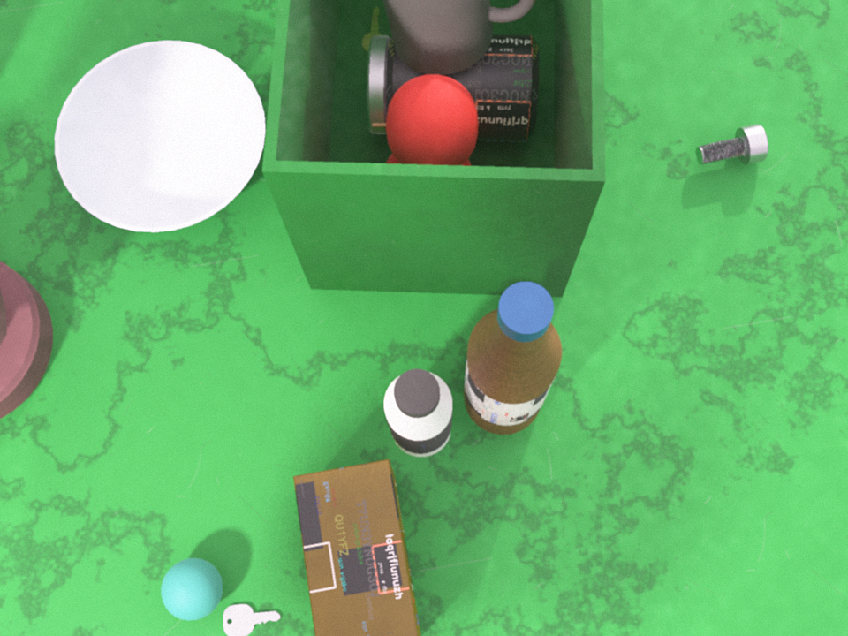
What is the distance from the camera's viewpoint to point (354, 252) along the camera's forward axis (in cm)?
70.8

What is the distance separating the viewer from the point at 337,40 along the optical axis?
33.63 inches

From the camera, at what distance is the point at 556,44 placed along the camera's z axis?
2.739ft

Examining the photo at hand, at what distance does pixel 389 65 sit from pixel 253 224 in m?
0.170

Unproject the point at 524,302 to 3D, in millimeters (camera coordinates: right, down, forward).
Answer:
(55, -8, 545)

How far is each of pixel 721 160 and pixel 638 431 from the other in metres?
0.232

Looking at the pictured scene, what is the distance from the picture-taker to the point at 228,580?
2.397 ft

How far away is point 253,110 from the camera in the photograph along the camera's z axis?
805 millimetres

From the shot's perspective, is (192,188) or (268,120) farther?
(192,188)

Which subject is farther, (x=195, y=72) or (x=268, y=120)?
(x=195, y=72)

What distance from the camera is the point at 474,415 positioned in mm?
737

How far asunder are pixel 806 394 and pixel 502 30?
0.390m

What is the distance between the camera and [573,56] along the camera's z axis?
0.698 metres

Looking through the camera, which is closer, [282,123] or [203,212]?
[282,123]

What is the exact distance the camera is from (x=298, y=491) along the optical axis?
0.674 meters

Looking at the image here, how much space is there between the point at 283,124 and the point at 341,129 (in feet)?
0.740

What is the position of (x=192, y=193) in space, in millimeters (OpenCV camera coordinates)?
(-190, -102, 814)

